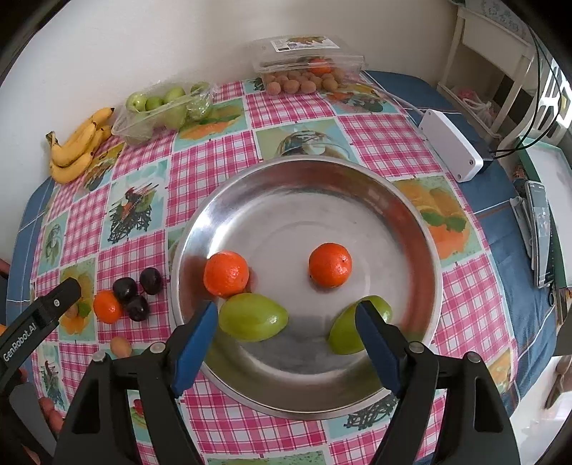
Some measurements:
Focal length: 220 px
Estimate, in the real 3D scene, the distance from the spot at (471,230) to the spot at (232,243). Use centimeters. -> 28.0 centimeters.
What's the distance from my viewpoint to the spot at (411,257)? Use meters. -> 0.179 meters.
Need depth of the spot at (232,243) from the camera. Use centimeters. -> 20.8 centimeters.
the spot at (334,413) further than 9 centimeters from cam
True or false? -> True.
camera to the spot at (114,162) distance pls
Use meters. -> 0.283 meters.
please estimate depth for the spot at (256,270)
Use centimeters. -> 19.9 centimeters.
